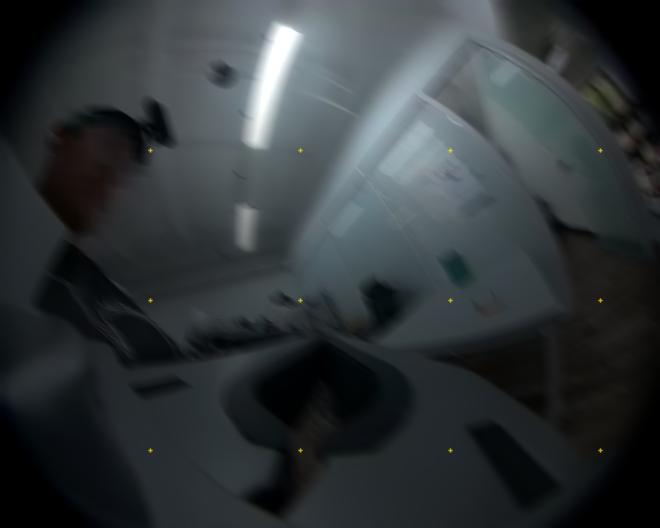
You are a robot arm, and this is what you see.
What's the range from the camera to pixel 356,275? Roughly 2.38 m from the viewpoint.
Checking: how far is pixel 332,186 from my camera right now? Approximately 2.34 m.
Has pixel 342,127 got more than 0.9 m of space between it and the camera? yes
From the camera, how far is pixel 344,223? 2.34 m or so.
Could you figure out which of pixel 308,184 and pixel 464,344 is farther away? Pixel 308,184 sits farther back.
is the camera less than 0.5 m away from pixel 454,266 no
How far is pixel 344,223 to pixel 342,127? approx 1.46 m
